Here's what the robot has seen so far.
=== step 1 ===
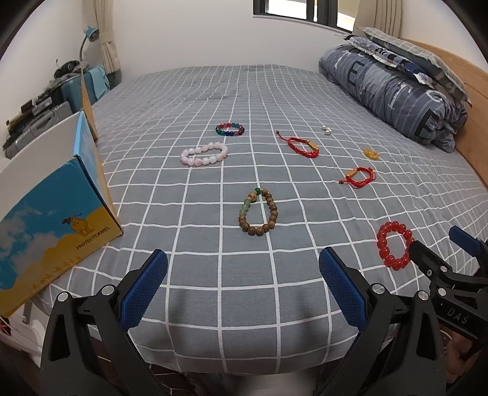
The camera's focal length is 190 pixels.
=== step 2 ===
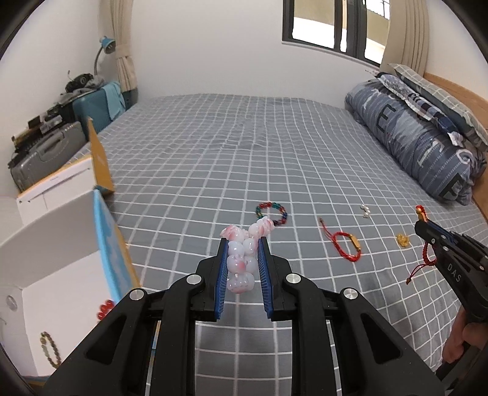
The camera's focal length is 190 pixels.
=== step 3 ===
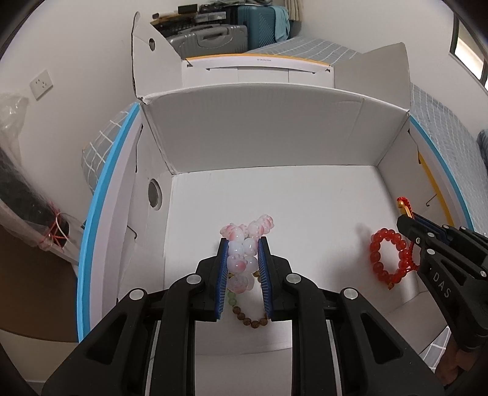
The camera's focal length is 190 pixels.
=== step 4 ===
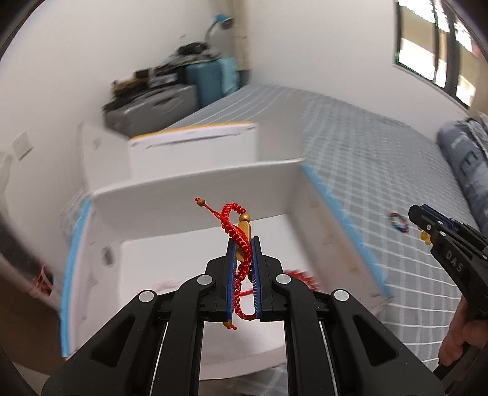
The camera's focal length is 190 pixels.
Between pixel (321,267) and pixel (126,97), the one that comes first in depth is pixel (321,267).
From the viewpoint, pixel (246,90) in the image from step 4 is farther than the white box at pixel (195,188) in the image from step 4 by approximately 30.2 inches.
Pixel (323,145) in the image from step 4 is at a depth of 24.4 inches.
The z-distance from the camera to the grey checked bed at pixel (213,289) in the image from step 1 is 6.0 inches.
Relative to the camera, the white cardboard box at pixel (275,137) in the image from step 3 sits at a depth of 8.1 inches.
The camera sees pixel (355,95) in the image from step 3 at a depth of 6.1 inches.
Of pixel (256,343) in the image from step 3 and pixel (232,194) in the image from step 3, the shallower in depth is pixel (256,343) in the image from step 3.
